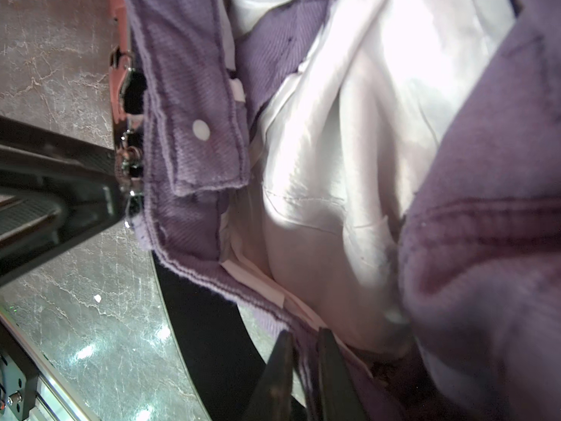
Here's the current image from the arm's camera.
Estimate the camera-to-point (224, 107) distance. Roughly 10.7 centimeters
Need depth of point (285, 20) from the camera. Roughly 11.0 centimeters
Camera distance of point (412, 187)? Roughly 9.9 centimeters
